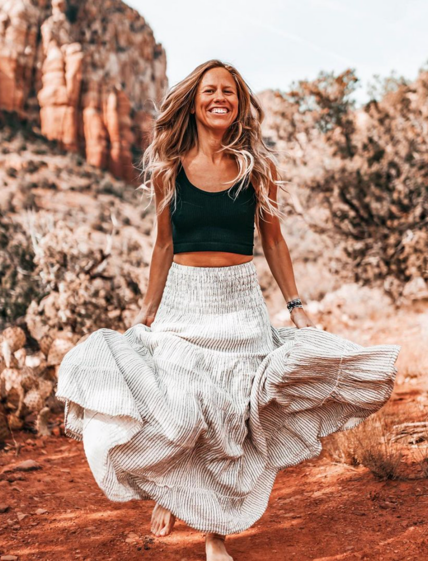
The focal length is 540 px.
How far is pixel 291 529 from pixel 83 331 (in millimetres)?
3839

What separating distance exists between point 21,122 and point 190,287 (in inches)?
1440

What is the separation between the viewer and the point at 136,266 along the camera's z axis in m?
9.12

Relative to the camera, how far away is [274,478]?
8.06ft

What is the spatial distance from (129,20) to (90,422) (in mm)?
48045

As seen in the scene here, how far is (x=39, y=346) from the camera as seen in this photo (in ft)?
21.3

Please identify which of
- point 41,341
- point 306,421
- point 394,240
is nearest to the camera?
point 306,421

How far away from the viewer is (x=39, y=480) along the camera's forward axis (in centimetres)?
353

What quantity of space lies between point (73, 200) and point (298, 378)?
2462 cm

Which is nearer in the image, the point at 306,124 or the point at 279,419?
the point at 279,419

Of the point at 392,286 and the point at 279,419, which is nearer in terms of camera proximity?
the point at 279,419

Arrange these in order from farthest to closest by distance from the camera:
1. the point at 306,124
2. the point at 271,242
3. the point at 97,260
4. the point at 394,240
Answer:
the point at 306,124
the point at 394,240
the point at 97,260
the point at 271,242

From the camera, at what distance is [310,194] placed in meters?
10.8

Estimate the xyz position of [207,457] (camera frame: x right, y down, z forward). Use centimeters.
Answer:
(-3, 75, 230)

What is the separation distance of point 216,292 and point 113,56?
43.8 meters

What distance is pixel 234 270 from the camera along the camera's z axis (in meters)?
2.70

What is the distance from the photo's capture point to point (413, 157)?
9.98 metres

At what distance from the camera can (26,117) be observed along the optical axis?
36.0 metres

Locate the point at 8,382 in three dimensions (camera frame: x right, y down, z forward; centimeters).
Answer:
(-163, 81, 431)

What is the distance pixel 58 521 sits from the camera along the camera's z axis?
115 inches

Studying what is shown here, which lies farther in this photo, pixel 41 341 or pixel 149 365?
pixel 41 341

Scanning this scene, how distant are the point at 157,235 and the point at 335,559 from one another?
5.81 ft

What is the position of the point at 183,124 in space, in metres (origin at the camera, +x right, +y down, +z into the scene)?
(-0.16, -0.84, 2.92)
